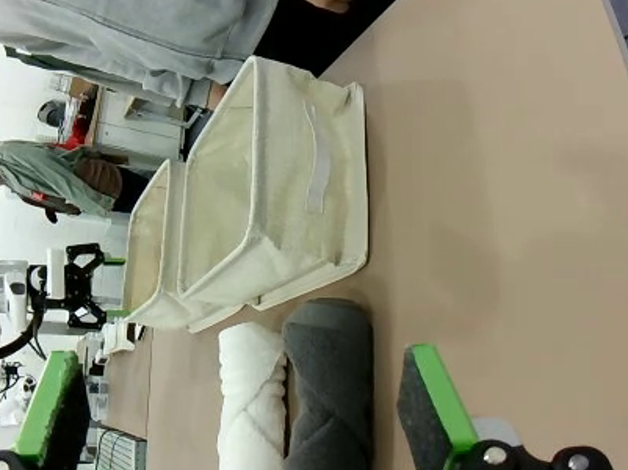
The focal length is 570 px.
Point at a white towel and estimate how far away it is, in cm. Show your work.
Position in the image: (254, 361)
Opposite edges: (223, 414), (286, 414)
Size in the image = 286 - 223 = 63 px
Real size: about 7.3 cm
Distance = focal length * real size / size in the image = 570 * 7.3 / 63 = 66.0 cm
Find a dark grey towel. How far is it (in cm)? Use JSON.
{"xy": [326, 336], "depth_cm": 50.8}
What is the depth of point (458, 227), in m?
0.451
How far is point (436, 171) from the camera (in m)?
0.490
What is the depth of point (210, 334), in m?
0.963
